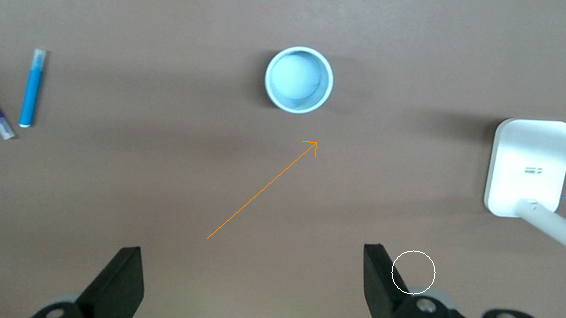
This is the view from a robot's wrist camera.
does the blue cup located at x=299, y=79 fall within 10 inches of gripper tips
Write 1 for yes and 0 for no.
0

